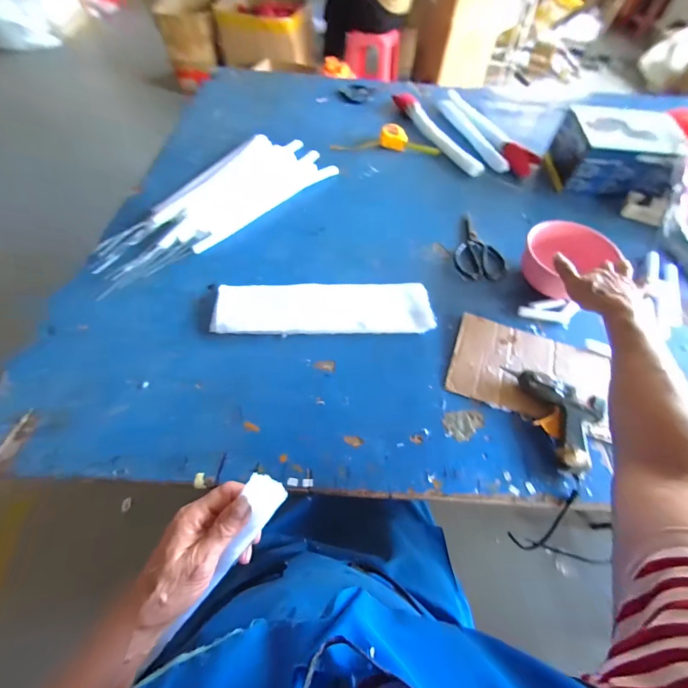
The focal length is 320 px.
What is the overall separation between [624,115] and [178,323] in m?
1.060

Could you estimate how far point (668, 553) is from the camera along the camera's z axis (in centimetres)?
21.8

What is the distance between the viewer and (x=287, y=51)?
204.6 cm

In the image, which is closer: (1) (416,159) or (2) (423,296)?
(2) (423,296)

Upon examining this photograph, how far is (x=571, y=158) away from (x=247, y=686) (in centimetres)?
96.9

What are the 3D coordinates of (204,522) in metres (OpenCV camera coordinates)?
(-0.114, 0.145, 0.264)

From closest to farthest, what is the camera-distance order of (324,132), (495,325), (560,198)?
1. (495,325)
2. (560,198)
3. (324,132)

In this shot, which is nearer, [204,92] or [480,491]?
[480,491]

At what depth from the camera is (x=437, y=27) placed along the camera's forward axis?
2.018 m

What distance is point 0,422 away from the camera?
0.442 meters

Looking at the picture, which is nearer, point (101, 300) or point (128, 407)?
point (128, 407)

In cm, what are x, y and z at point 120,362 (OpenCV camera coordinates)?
(-34.0, 2.9, 49.3)

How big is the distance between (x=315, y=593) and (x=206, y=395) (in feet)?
0.931

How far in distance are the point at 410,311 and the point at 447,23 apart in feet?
7.885

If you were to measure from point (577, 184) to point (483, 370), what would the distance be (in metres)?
0.553

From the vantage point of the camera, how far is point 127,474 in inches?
15.66

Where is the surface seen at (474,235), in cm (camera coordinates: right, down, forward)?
(26.3, -21.9, 65.2)

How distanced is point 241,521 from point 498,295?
1.752 feet

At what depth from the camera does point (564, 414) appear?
43.1cm

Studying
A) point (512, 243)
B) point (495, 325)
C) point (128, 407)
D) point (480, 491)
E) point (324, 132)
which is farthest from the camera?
point (324, 132)

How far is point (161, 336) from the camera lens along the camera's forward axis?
0.518 meters

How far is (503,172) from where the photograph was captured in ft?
2.528

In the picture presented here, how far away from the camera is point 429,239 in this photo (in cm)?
64.6
